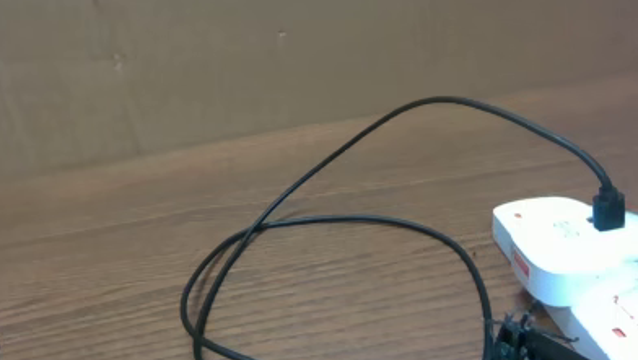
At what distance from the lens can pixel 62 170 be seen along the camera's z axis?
62.6cm

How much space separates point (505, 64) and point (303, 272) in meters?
0.371

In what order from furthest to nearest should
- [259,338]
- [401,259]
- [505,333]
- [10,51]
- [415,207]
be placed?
1. [10,51]
2. [415,207]
3. [401,259]
4. [259,338]
5. [505,333]

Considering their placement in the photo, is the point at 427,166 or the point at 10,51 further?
the point at 10,51

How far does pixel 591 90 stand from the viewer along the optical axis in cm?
60.9

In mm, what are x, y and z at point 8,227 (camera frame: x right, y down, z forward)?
(-328, 51, 520)

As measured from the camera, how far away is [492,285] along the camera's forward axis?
369 mm

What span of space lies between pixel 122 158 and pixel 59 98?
0.344 feet

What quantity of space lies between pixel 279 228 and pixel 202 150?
204 mm

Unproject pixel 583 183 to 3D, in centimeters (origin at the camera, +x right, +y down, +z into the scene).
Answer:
(20.8, 0.2, 45.9)

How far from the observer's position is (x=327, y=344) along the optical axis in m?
0.341

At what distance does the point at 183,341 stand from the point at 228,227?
13.3cm

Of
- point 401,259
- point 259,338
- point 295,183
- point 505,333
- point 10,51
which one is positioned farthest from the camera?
point 10,51

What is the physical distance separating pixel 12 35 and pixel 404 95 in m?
0.458

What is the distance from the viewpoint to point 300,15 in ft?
1.885

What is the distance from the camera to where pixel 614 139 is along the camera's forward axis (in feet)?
1.677

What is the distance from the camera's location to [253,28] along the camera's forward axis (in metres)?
0.576

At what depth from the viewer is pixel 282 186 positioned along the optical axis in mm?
517

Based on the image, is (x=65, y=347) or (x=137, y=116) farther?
(x=137, y=116)

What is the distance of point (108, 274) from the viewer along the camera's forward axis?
0.428 meters

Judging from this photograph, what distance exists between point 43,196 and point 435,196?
426mm

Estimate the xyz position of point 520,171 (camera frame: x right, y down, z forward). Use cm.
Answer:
(17.0, -0.8, 48.6)
